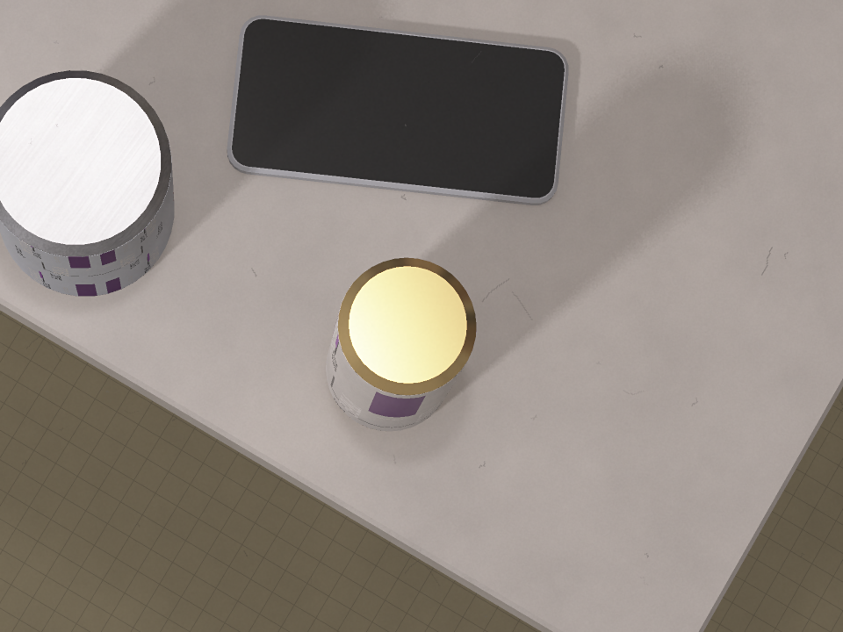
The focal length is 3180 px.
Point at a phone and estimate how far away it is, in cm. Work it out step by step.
Position in the image: (398, 111)
Endpoints: (234, 92), (563, 128)
Size in the image = √((563 − 234)² + (128 − 92)²) = 331 px
Actual size ≈ 14.1 cm
Depth = focal length × actual size / size in the image = 3180 × 14.1 / 331 = 135.5 cm
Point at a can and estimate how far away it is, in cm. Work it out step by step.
Position in the image: (399, 343)
Endpoints: (334, 327), (466, 363)
Size in the image = √((466 − 334)² + (363 − 327)²) = 137 px
Actual size ≈ 5.2 cm
Depth = focal length × actual size / size in the image = 3180 × 5.2 / 137 = 120.7 cm
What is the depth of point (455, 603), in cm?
197.2
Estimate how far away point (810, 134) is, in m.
1.370
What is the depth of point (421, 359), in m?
1.209
